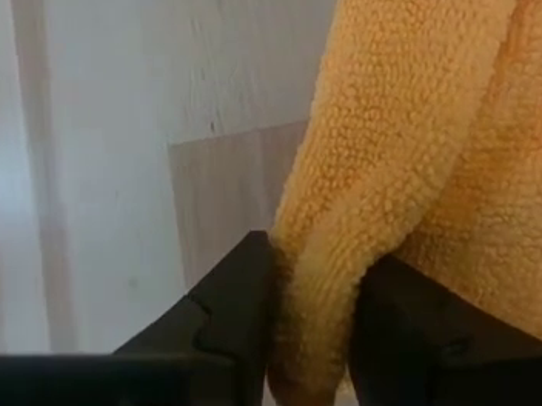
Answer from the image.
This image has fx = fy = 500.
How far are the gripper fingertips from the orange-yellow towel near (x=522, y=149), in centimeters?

4.8 cm

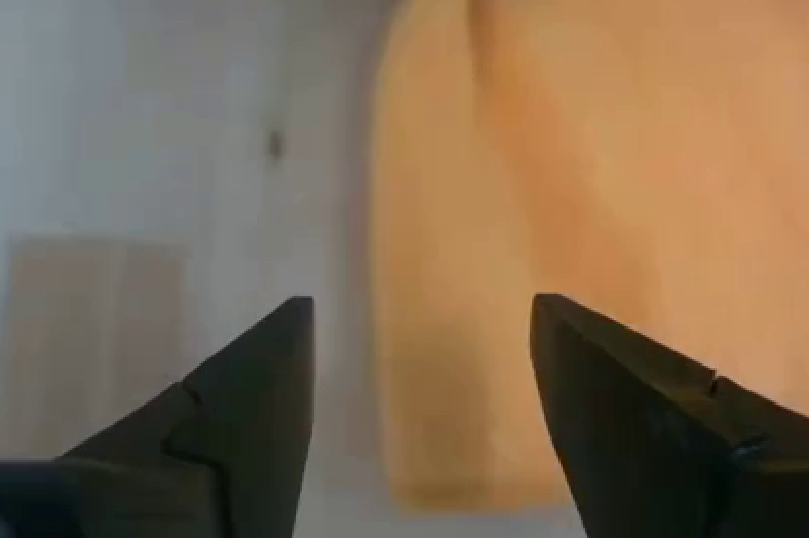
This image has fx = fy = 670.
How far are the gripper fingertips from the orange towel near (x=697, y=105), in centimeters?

11.7 cm

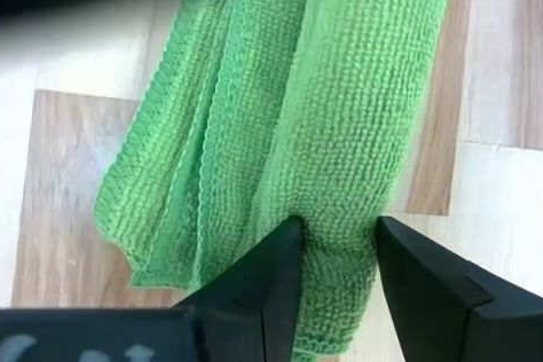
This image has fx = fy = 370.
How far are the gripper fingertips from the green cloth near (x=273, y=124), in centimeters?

3.8 cm

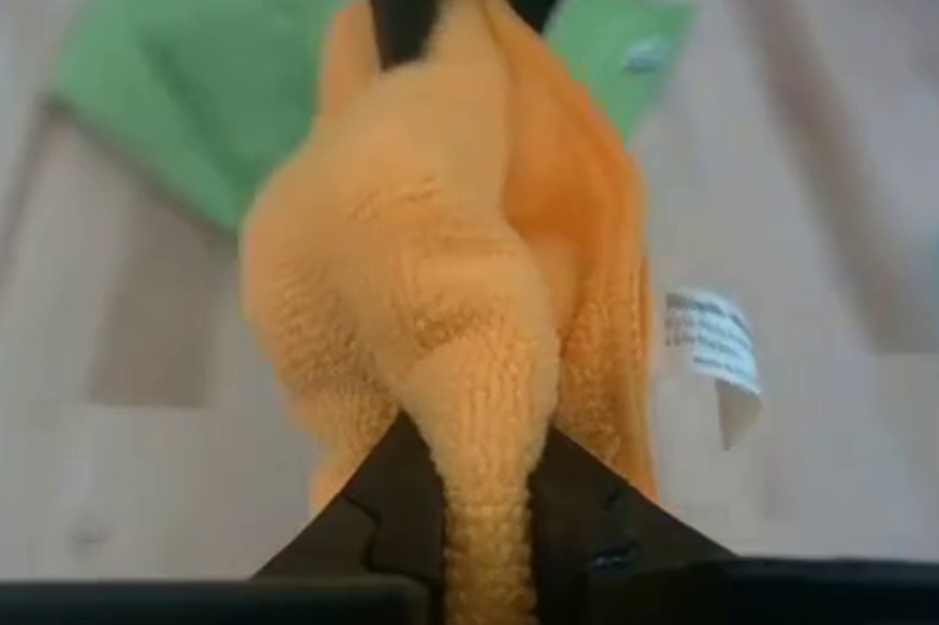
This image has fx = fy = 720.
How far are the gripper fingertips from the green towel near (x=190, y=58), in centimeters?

25.7 cm

